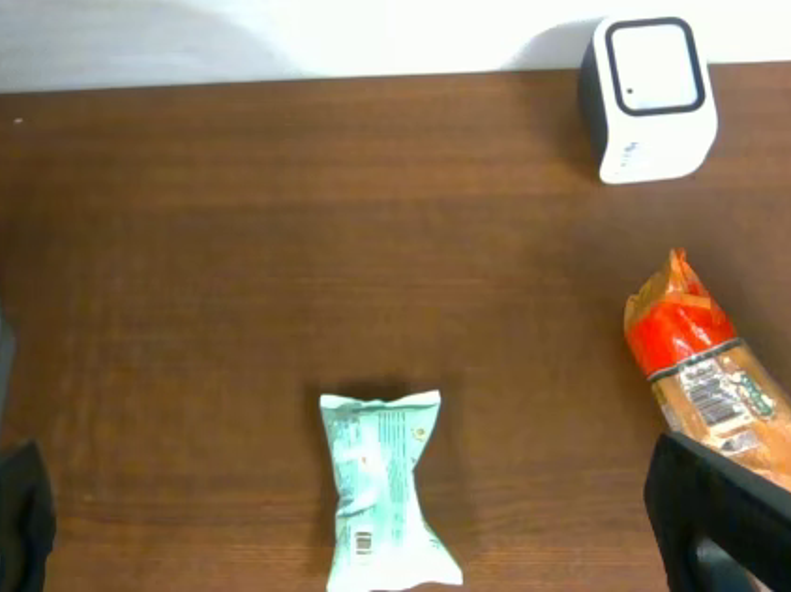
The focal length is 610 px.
Distance between end-effector fingertips and the green packet at (390, 553)? [cm]
32.8 cm.
